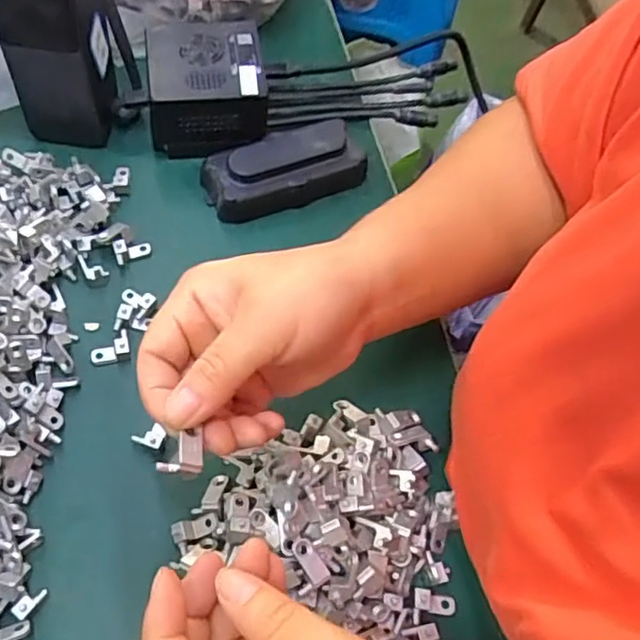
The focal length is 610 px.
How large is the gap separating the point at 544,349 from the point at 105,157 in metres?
0.315

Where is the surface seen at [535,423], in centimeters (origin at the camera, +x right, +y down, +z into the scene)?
(8.2, 4.2, 24.9)

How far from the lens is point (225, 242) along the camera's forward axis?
1.339 feet

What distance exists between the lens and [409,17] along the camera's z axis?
0.971 meters

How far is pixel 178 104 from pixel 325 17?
0.687 ft

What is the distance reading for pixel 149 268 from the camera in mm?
383

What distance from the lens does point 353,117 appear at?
0.467 m

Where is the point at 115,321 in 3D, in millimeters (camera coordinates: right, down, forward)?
(-126, 2, 358)

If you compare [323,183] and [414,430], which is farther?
[323,183]

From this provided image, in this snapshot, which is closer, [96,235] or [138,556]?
[138,556]

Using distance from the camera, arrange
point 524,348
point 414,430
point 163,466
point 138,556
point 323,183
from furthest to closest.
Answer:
point 323,183 > point 414,430 > point 138,556 > point 524,348 > point 163,466

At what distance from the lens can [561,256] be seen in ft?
0.828

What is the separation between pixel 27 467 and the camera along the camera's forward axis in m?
0.292

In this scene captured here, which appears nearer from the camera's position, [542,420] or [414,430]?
[542,420]

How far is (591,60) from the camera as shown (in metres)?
0.292

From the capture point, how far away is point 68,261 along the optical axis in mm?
366

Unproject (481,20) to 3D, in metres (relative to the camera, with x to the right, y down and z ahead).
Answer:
(0.368, -0.704, 1.622)

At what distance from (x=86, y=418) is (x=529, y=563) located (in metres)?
0.228

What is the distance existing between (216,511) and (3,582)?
0.108 meters

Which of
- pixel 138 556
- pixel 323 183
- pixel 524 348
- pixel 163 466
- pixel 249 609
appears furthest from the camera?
pixel 323 183

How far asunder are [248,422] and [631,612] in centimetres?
14.9

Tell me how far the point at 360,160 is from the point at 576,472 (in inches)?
10.29

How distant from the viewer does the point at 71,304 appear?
358 millimetres
